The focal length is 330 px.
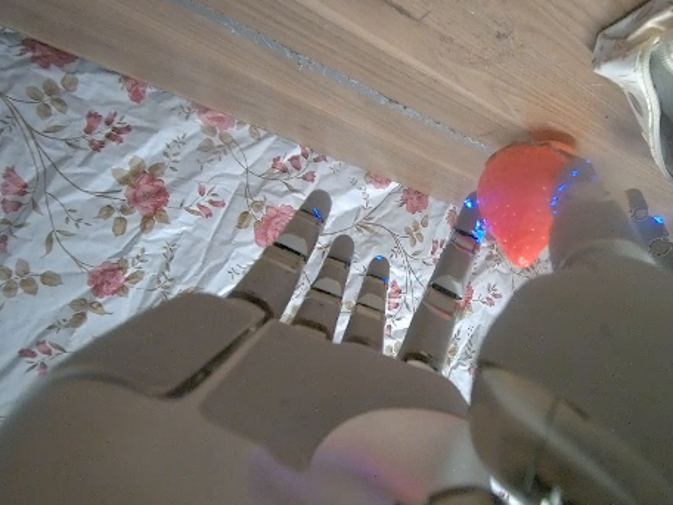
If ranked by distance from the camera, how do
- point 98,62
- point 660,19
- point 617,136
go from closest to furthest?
point 660,19, point 617,136, point 98,62

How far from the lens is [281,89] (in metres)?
0.416

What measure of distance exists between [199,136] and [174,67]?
0.121m

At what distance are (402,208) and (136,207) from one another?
16.86 inches

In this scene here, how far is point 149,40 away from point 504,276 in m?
0.681

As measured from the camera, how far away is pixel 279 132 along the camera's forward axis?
1.858 feet

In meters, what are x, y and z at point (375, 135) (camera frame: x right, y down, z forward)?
(0.057, -0.148, 0.456)

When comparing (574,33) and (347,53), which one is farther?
(347,53)

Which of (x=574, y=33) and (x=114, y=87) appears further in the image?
(x=114, y=87)

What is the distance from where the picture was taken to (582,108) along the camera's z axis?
0.854 feet

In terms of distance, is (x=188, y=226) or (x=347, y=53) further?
(x=188, y=226)

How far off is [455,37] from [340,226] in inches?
15.74

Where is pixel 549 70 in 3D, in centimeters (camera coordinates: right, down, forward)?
(16.4, -13.0, 23.4)

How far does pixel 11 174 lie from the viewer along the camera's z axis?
520mm

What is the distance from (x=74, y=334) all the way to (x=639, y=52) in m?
0.682

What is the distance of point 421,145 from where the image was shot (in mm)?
438

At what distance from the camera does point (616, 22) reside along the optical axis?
17.9 cm

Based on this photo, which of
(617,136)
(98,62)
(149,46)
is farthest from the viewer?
(98,62)

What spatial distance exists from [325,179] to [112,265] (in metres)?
0.336

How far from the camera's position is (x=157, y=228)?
0.553 meters

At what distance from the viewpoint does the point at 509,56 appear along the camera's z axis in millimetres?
236

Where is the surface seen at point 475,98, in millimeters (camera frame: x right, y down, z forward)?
(132, -134, 298)

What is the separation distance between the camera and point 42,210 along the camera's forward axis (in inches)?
20.71
